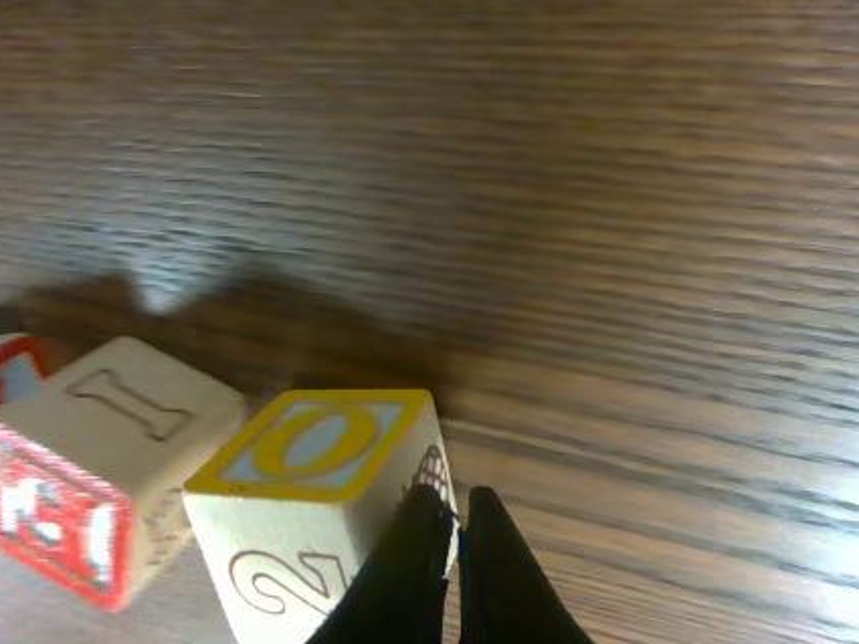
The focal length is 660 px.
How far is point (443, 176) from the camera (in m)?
0.10
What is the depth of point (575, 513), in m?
0.11
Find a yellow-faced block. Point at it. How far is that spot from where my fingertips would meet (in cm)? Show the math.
Where the fingertips would meet: pixel (447, 519), depth ≈ 9.5 cm
Yellow-faced block: pixel (296, 493), depth ≈ 8.7 cm
Forward = object depth - fingertip depth = 8.7 - 9.5 = -0.8 cm
Right of the fingertips ≈ -2.0 cm
Down from the fingertips ≈ -0.6 cm
Straight-line distance = sqrt(forward^2 + right^2 + down^2) = sqrt((-0.8)^2 + (-2.0)^2 + (-0.6)^2) = 2.2 cm
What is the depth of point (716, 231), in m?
0.09
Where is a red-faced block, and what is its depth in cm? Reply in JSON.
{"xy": [93, 451], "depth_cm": 10.3}
